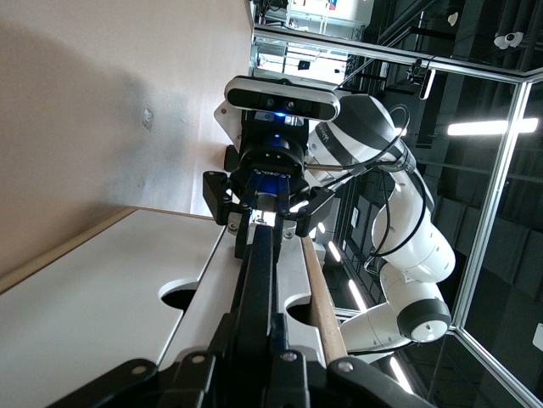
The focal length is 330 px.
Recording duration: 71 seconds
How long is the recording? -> 71 seconds
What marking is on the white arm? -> It has dark grey bands around its joints.
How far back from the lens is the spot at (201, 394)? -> 3.6 in
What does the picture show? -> A white and grey robot arm with a camera and black gripper stands beside white panels and a metal frame, in a dark space with bright lights.
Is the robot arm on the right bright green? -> No, it's white and grey.
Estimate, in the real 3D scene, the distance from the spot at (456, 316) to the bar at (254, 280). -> 67.1 in
